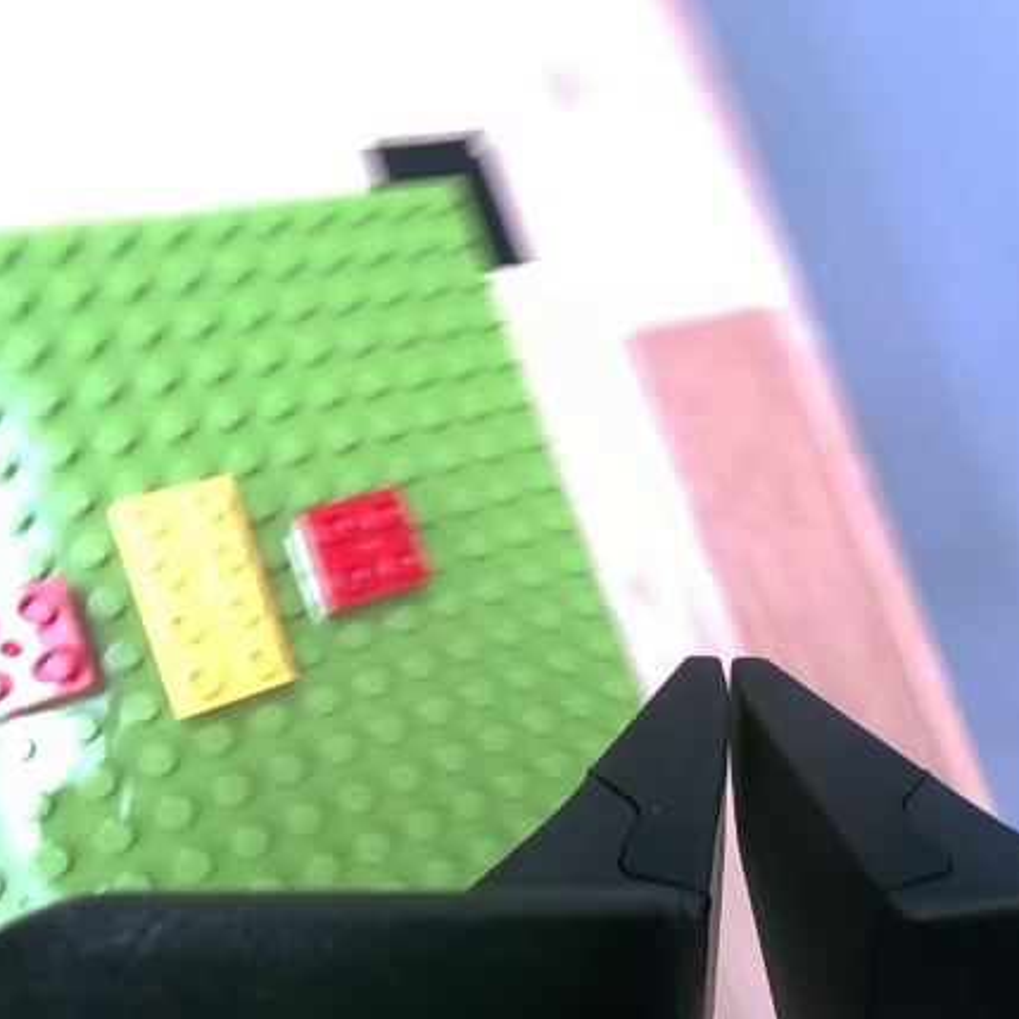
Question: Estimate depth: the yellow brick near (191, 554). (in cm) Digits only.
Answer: 27.4

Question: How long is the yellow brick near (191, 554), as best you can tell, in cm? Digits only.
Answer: 6.4

